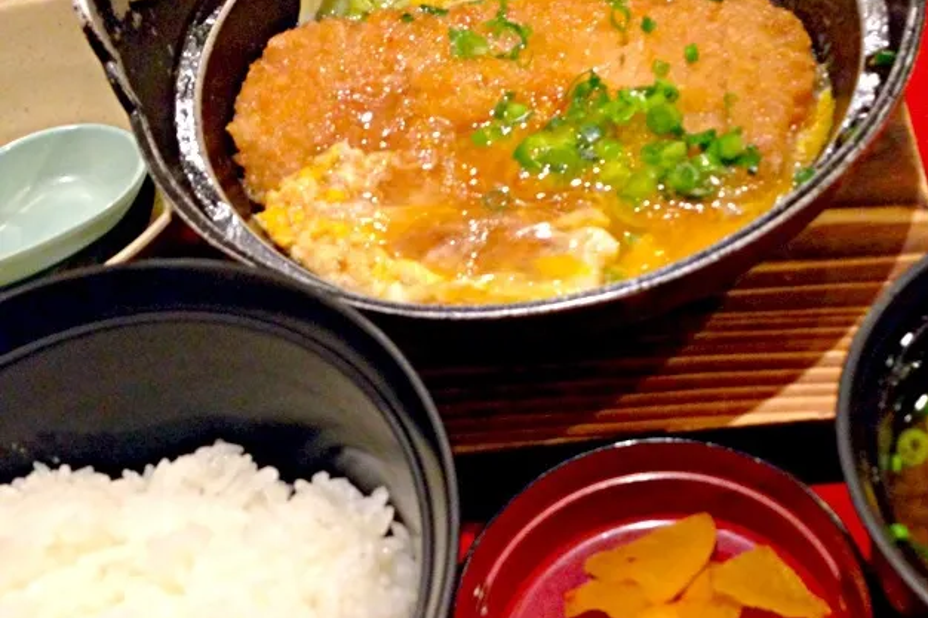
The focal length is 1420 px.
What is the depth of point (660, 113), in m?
0.362
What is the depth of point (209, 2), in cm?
37.4
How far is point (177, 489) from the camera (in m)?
0.307
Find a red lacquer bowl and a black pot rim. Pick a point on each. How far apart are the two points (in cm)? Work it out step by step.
Red lacquer bowl: at (601, 519), depth ≈ 31.6 cm
Black pot rim: at (669, 271), depth ≈ 30.1 cm
Gap across the image ≈ 5.6 cm
Depth gap = 31.6 - 30.1 = 1.5 cm
Straight-line distance = √(gap across the image² + depth gap²) = √(5.6² + 1.5²) = 5.8 cm
